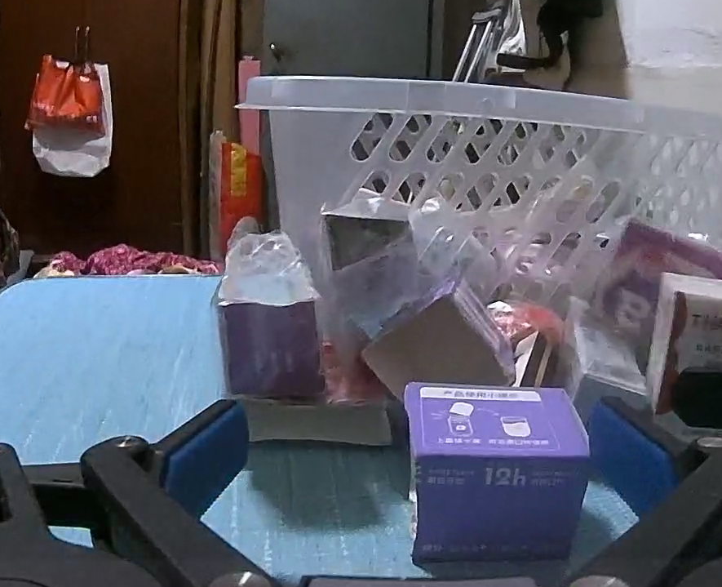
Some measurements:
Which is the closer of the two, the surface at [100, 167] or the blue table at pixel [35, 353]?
That would be the blue table at pixel [35, 353].
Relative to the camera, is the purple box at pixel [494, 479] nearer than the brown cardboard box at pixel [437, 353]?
Yes.
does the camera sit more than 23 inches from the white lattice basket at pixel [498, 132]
No.
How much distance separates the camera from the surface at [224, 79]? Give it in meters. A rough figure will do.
2.51 meters.
